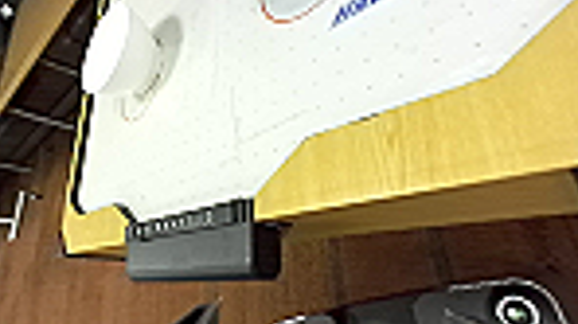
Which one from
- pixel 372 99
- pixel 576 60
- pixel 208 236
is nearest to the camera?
pixel 576 60

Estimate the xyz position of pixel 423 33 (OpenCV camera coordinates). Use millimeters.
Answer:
(100, -96, 268)

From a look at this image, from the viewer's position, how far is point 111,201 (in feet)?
1.833

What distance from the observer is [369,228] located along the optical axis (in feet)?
1.093

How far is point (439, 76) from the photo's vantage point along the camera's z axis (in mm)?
251

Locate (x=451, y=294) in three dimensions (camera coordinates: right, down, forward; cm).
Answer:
(30.0, 24.8, 66.5)

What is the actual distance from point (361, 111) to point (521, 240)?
0.768 meters

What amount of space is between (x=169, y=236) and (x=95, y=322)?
243.5 cm

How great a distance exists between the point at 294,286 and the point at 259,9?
1.039m

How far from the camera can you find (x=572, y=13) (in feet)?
0.636

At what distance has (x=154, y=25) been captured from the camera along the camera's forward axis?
0.614m

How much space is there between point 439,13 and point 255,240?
0.773 feet

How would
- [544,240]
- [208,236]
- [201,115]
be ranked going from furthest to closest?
[544,240] → [201,115] → [208,236]

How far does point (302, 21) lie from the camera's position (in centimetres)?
36.2

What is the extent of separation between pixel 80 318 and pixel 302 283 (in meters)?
2.119

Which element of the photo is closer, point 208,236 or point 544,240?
point 208,236

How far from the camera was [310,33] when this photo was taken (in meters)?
0.349

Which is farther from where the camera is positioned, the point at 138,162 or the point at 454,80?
the point at 138,162

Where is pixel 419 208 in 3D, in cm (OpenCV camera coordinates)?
(9.5, 3.4, 25.9)

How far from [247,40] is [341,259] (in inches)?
35.07

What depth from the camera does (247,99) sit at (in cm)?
39.0

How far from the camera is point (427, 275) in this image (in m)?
0.959

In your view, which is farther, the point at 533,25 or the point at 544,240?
the point at 544,240
